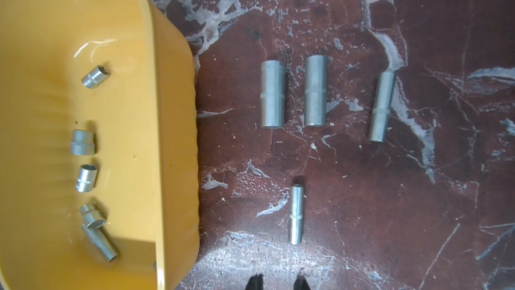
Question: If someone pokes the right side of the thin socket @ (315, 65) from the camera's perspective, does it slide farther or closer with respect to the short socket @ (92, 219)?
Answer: Closer

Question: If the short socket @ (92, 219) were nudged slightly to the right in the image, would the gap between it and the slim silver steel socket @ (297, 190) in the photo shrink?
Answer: Yes

